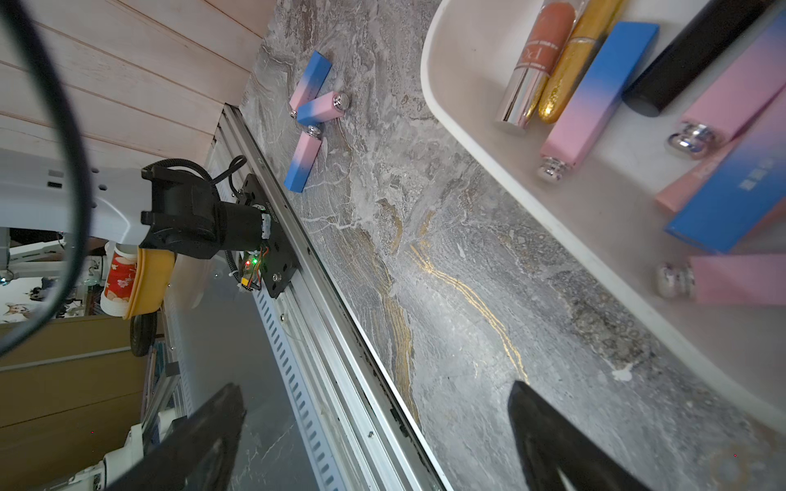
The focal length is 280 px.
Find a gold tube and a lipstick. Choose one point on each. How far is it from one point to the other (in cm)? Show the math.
Gold tube: pixel (574, 53), depth ≈ 15.9 cm
Lipstick: pixel (547, 50), depth ≈ 16.5 cm
Difference across the image ≈ 1.4 cm
Depth difference = 16.5 - 15.9 = 0.6 cm
Straight-line distance = √(difference across the image² + depth difference²) = √(1.4² + 0.6²) = 1.5 cm
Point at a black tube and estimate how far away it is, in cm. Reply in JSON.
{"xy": [648, 97], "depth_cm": 13.9}
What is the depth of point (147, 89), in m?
0.487
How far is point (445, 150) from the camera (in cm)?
23.1
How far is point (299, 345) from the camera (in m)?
0.342
